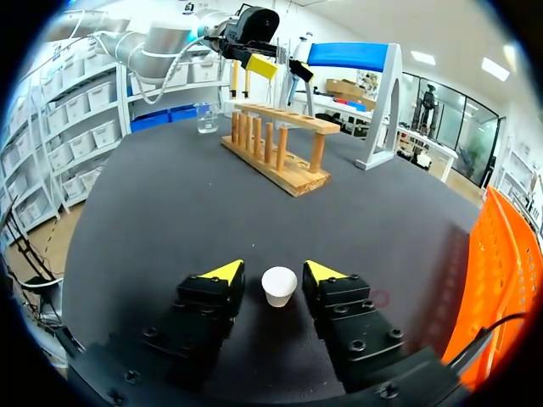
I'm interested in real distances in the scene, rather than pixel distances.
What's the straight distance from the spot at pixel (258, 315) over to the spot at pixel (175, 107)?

2.450 m

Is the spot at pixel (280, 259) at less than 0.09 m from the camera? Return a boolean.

false

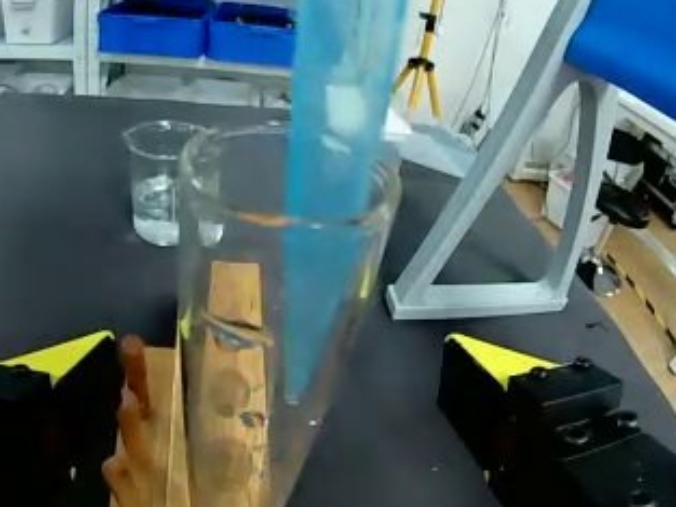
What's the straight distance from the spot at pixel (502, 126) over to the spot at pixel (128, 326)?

0.267 m

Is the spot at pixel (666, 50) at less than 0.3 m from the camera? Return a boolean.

true

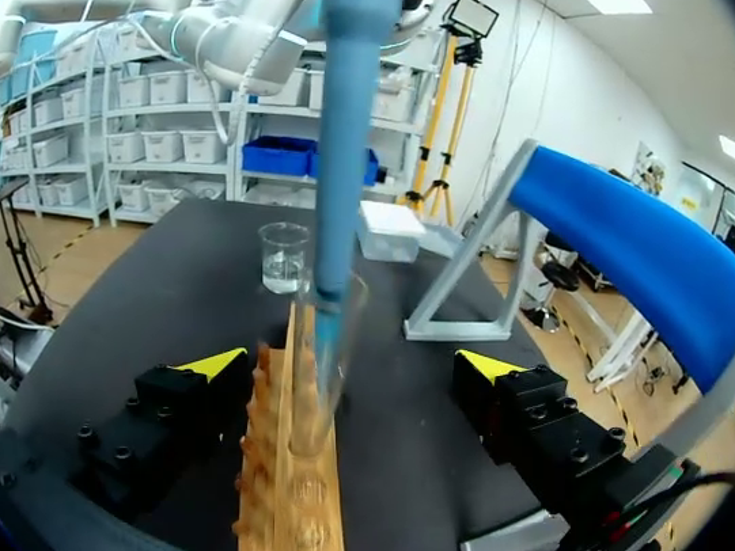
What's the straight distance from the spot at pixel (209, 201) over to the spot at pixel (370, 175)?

1.208 m

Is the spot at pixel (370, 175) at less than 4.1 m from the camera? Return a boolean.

true

